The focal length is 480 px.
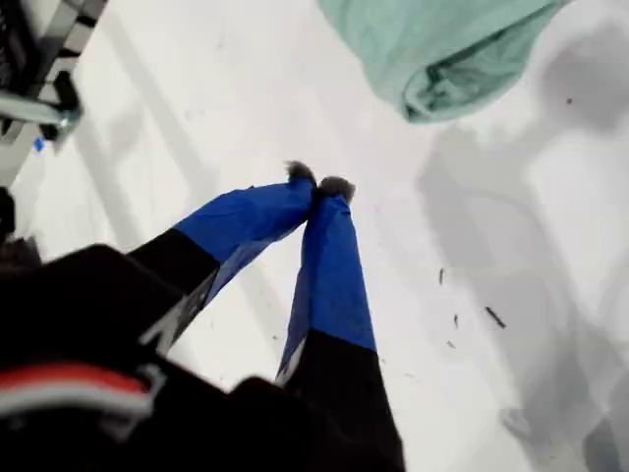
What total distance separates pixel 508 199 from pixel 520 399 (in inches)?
4.89

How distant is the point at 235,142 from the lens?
0.486m

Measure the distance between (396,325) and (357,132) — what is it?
0.154 m

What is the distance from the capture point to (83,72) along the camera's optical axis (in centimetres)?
69.4

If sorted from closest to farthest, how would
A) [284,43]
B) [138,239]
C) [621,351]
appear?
1. [621,351]
2. [284,43]
3. [138,239]

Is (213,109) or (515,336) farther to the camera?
(213,109)

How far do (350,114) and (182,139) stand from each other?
23.7 cm

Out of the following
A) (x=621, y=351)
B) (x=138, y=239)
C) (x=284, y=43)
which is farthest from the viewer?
(x=138, y=239)

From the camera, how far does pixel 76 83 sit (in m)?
0.708

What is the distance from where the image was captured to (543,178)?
29.4 centimetres

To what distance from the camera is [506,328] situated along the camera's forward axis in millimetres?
305

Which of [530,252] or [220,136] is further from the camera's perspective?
[220,136]

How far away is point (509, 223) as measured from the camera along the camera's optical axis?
12.05 inches

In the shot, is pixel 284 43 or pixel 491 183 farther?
pixel 284 43

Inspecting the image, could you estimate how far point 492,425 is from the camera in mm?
307

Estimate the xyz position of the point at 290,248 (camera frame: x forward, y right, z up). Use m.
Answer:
(0.435, -0.019, -0.011)

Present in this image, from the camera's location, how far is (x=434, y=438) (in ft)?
1.089

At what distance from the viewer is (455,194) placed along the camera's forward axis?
329 millimetres

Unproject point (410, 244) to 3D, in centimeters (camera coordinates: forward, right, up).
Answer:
(35.1, 7.2, -0.6)

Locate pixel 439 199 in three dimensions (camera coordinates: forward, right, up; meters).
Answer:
(0.337, 0.089, 0.026)

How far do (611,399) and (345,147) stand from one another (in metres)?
0.247

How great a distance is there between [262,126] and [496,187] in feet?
0.766
